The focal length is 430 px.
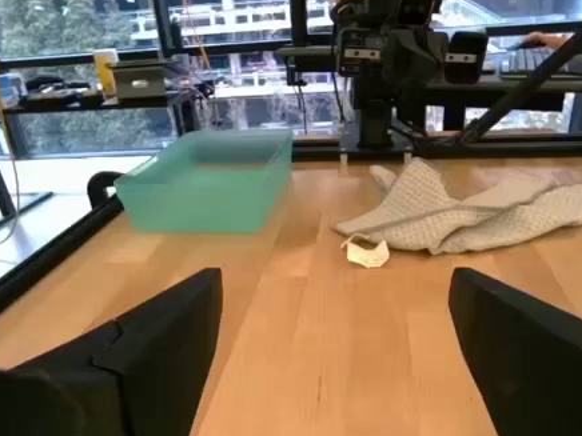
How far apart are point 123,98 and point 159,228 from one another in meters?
1.436

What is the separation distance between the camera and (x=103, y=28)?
277.6 centimetres

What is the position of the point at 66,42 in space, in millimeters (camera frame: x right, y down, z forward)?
(-1456, -1141, 2795)

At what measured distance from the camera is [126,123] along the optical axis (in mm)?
3166

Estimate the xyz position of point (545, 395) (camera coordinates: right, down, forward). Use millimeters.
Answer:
(43, 30, 71)

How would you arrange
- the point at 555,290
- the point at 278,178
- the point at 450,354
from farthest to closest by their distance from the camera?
the point at 278,178
the point at 555,290
the point at 450,354

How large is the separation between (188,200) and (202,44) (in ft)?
8.385

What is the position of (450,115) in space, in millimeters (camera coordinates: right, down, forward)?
(383, -246, 1026)

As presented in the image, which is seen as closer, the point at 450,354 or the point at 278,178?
the point at 450,354

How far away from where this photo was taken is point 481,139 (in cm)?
80.1

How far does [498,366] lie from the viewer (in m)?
0.085

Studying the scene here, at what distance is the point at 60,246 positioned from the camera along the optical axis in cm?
52.5

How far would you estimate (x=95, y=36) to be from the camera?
9.154 ft

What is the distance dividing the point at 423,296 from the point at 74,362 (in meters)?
0.379

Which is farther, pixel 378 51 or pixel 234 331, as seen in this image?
pixel 378 51

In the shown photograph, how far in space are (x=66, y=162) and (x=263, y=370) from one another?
348.3 cm

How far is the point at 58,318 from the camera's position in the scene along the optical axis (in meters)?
0.417

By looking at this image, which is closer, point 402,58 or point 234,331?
point 234,331

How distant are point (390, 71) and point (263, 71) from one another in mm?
2418

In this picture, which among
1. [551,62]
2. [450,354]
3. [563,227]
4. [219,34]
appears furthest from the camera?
[219,34]

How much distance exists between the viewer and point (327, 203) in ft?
2.027

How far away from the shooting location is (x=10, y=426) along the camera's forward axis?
0.039 metres

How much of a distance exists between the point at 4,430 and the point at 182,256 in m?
0.482
